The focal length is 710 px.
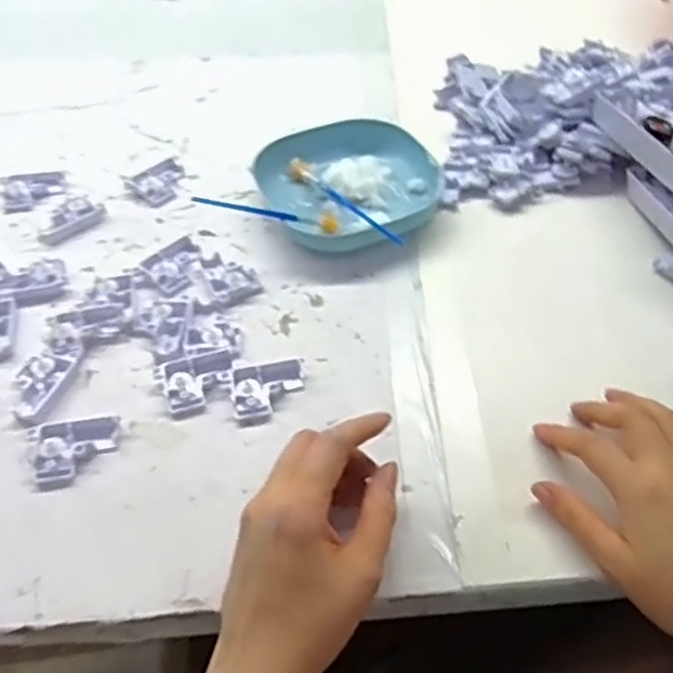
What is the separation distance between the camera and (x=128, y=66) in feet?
2.468

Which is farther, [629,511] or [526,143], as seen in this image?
[526,143]

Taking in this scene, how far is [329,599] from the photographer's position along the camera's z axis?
34.3 centimetres

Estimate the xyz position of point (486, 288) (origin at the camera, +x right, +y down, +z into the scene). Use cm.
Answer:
(11.5, -3.7, 52.2)

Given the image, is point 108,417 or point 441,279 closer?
point 108,417

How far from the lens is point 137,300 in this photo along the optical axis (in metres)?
0.521

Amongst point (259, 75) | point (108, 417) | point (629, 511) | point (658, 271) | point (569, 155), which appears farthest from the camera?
point (259, 75)

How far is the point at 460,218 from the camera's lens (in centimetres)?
57.4

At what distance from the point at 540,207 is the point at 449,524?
0.983 ft

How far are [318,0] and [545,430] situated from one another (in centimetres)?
62.7

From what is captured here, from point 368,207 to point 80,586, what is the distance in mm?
339

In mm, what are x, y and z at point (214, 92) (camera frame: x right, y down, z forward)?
(-118, -245, 718)

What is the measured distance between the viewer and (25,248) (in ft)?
1.863

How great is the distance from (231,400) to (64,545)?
4.74 inches

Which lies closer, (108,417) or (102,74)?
(108,417)

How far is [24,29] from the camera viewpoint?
0.820 meters

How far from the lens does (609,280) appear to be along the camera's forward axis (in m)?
0.514

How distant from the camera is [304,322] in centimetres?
50.8

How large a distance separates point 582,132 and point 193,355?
1.220 feet

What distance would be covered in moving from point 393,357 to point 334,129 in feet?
0.784

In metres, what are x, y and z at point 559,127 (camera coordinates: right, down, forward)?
(0.193, -0.180, 0.581)

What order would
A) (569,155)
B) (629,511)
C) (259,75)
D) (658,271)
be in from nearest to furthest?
(629,511) → (658,271) → (569,155) → (259,75)

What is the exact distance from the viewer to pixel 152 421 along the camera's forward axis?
1.512ft
